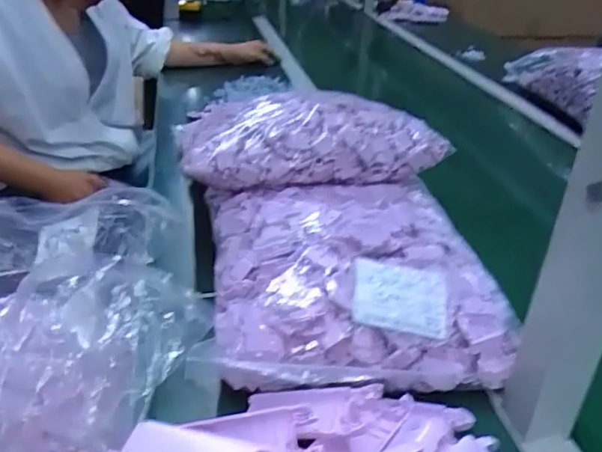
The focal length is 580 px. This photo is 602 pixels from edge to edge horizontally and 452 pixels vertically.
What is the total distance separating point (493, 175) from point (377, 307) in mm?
1222

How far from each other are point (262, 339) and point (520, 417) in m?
0.216

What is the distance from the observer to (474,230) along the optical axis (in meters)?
1.731

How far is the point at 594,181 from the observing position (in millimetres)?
354

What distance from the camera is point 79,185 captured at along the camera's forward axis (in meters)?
0.991

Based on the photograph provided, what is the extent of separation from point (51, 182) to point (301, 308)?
0.712 meters

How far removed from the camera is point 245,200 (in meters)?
0.621

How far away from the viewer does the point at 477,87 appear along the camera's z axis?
1310 mm

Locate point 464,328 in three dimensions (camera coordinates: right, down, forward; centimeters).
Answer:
(13.6, 8.5, 48.0)

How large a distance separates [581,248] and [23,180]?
0.921 meters

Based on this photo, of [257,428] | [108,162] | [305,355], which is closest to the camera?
[257,428]

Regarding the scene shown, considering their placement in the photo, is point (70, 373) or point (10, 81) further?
point (10, 81)

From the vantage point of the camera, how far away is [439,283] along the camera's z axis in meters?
0.496

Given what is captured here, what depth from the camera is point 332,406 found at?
0.434 metres

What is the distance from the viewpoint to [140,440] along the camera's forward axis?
0.394 metres

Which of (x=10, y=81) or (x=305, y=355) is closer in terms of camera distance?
(x=305, y=355)

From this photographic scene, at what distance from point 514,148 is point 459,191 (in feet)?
0.917

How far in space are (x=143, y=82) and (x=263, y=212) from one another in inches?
37.52

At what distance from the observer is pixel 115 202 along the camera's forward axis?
64.4 centimetres

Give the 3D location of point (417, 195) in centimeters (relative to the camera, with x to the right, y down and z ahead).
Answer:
(12.9, -3.4, 64.2)

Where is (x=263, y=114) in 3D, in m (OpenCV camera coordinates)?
(-0.041, -0.123, 0.639)

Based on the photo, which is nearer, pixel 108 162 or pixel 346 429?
pixel 346 429

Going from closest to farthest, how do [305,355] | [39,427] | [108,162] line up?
[305,355] < [39,427] < [108,162]
